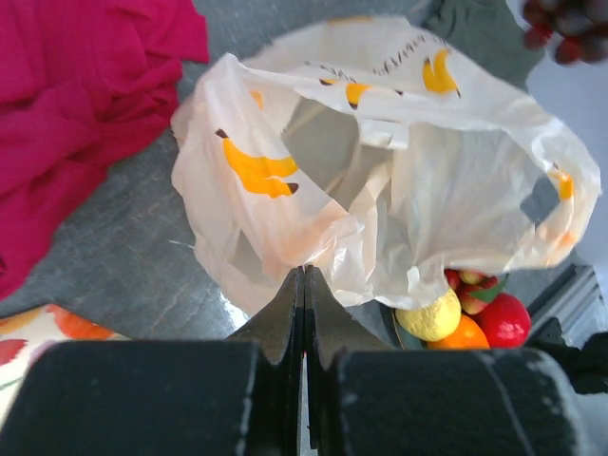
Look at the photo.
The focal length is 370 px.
distance pixel [267, 217] and pixel [549, 82]
(in cm)
80 centimeters
distance pixel [98, 108] and pixel [474, 319]
(in cm)
49 centimeters
distance pixel [118, 317] and pixel [294, 427]
(in cm)
31 centimeters
Camera-to-pixel [549, 82] range in cm?
73 centimeters
Pixel [294, 427] is how far from the camera in cm?
7 centimeters
How far does the camera sit from pixel [118, 317] in cm?
32 centimeters
I'd like the distance from the camera to pixel [474, 319]. (in cm)
50 centimeters
Please compare pixel [98, 108] and pixel [267, 217] and say which is nearer to the camera.
pixel [267, 217]
